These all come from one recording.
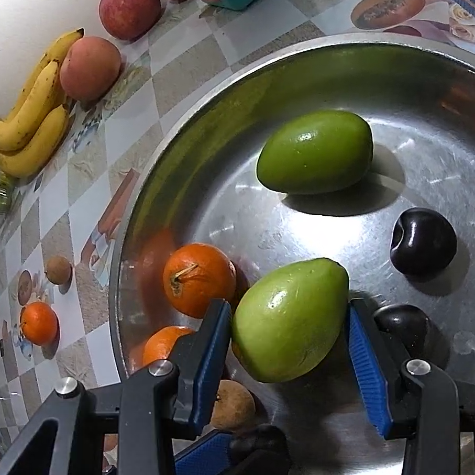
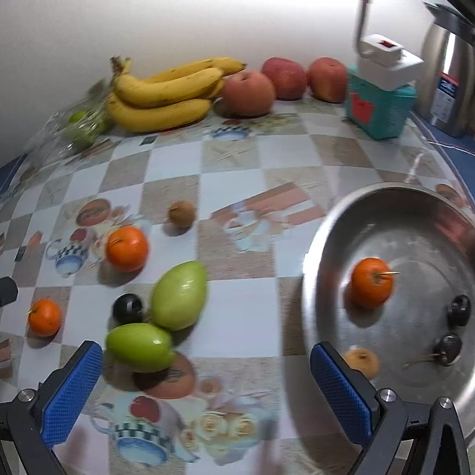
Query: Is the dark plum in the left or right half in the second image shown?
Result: left
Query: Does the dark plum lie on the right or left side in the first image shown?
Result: right
